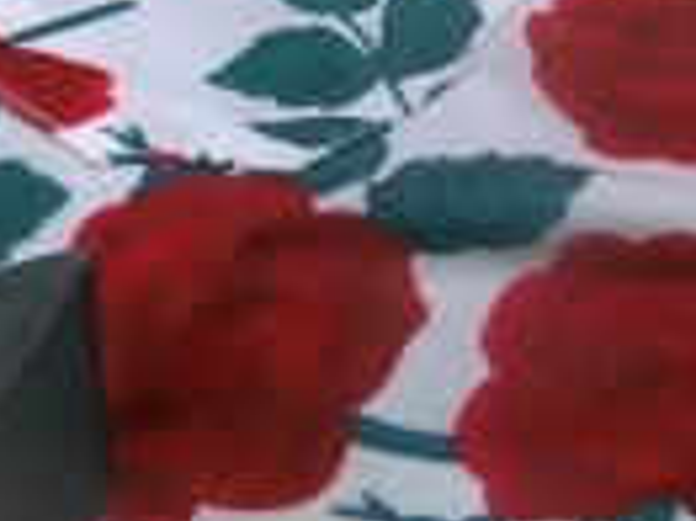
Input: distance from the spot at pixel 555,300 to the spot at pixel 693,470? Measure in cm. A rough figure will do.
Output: 2
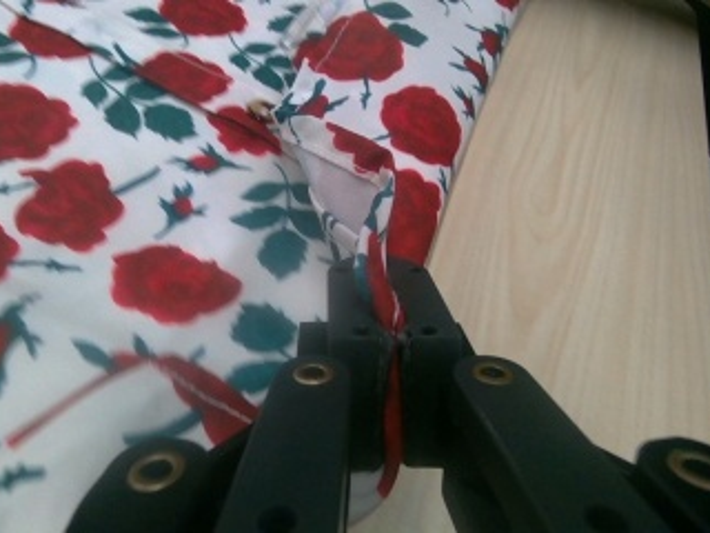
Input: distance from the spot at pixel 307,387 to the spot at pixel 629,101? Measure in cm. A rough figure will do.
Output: 26
